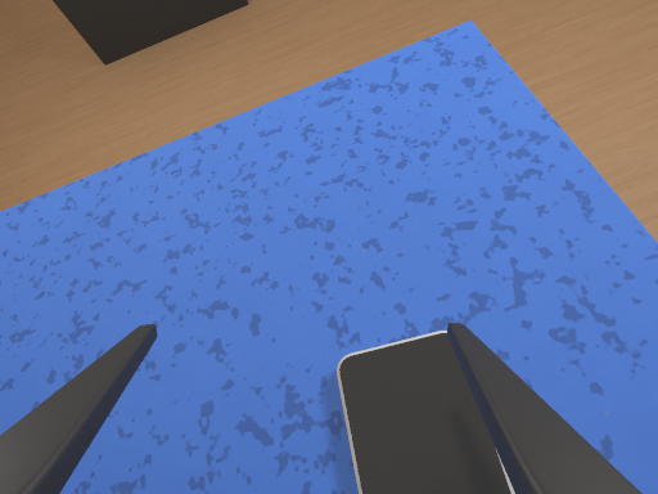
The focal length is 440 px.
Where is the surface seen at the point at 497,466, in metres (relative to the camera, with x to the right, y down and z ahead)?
(0.078, 0.101, 0.200)

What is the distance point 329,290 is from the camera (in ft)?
0.90

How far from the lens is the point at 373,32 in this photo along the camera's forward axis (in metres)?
1.42

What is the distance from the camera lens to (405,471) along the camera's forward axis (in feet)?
0.68

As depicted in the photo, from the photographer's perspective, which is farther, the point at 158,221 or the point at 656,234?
the point at 656,234

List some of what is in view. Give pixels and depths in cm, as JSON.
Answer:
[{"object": "phone", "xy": [417, 422], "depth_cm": 21.7}]

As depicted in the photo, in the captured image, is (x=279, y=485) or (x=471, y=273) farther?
(x=471, y=273)

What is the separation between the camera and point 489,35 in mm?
1284

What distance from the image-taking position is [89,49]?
1.81 meters

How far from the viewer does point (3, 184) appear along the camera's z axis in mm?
1504

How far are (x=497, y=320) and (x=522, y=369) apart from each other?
0.03m

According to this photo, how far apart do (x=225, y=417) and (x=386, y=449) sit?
94 mm

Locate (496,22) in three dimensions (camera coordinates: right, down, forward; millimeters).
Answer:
(500, -669, 1302)

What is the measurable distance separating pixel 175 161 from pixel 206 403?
0.20 meters

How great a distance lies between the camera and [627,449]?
19.9 centimetres

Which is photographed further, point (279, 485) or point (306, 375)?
point (306, 375)

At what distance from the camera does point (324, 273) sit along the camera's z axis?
0.920 ft

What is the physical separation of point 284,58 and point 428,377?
4.712 ft
